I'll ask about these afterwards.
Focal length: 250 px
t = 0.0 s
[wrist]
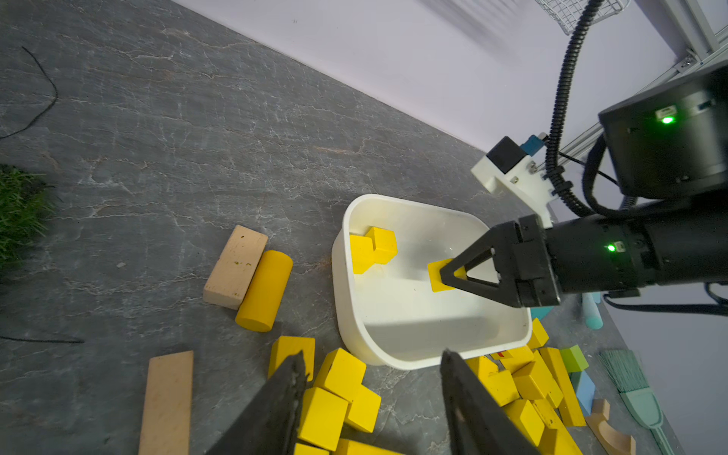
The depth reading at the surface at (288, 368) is 83 millimetres.
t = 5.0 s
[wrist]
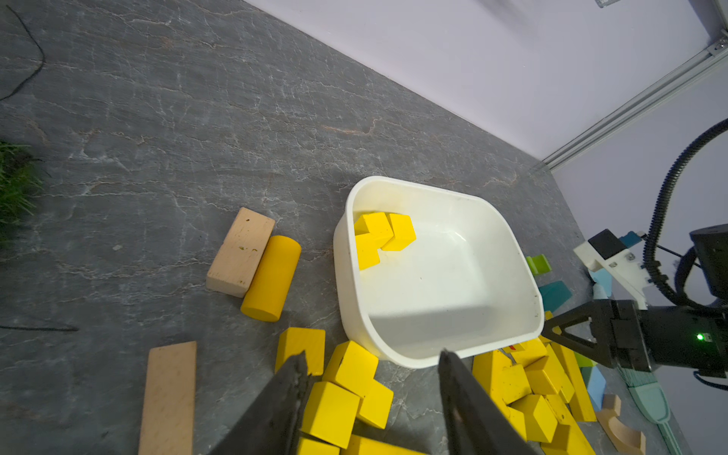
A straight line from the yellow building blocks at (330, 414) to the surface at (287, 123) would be 289 millimetres long.
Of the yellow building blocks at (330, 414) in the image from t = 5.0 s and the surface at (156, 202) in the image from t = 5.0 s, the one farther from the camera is the surface at (156, 202) in the image from t = 5.0 s.
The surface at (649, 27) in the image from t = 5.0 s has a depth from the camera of 521 millimetres.
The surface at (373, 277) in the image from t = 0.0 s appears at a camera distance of 307 millimetres.
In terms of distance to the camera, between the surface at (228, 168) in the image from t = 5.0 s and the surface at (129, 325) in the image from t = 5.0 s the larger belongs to the surface at (228, 168) in the image from t = 5.0 s.
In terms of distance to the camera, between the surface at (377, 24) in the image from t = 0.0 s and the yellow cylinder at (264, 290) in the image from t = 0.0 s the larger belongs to the surface at (377, 24) in the image from t = 0.0 s.
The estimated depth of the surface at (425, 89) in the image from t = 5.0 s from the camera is 552 millimetres.
